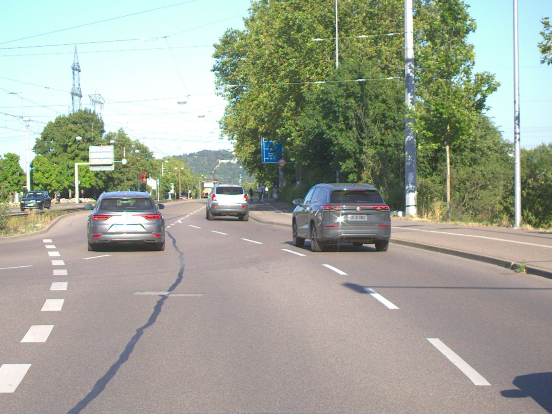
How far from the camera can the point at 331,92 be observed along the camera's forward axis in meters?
59.1

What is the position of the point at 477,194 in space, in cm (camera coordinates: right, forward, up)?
(896, 5285, 55)

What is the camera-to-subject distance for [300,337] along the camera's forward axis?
1238 cm

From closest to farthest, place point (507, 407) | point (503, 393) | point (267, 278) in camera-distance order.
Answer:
1. point (507, 407)
2. point (503, 393)
3. point (267, 278)

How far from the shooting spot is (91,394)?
8836 millimetres

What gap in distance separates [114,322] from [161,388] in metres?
4.73

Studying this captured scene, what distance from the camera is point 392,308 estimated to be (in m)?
15.2

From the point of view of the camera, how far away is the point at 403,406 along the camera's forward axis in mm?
8388

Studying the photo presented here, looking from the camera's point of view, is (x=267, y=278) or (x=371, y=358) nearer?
(x=371, y=358)

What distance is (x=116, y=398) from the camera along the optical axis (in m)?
8.74

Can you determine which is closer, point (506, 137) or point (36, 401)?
point (36, 401)

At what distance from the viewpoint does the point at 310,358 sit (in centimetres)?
1079

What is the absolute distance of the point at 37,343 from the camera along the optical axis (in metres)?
11.8

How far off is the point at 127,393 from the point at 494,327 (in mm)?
5442

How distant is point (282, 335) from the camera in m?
12.5

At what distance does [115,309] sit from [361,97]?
44.4 m

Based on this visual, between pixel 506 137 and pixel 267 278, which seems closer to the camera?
pixel 267 278

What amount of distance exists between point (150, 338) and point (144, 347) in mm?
647

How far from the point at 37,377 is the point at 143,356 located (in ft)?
4.86

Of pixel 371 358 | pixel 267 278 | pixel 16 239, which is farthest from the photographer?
pixel 16 239

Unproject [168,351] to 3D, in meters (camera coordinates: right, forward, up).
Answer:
(-1.03, 11.27, -1.37)

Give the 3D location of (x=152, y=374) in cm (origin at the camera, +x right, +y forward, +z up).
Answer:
(-103, 986, -139)

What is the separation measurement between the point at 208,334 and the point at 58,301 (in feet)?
12.8
